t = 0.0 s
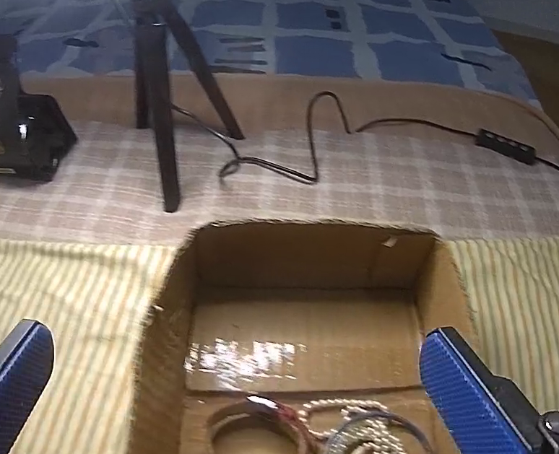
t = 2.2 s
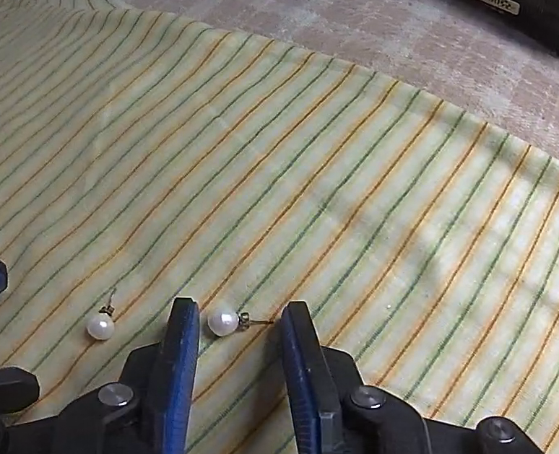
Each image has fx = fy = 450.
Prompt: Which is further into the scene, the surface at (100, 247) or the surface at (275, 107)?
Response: The surface at (275, 107)

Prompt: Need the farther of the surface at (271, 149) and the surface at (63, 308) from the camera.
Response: The surface at (271, 149)

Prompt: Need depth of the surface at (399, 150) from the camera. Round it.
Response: 0.15 m

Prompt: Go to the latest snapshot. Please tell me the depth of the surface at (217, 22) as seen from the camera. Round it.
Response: 0.20 m

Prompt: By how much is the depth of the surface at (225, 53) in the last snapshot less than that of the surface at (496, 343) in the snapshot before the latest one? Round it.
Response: 0.10 m

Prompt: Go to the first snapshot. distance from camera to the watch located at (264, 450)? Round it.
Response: 0.24 m

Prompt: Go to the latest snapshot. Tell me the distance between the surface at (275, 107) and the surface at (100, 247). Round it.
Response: 0.08 m

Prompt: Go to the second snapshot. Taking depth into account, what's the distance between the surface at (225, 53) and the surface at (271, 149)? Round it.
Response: 0.06 m

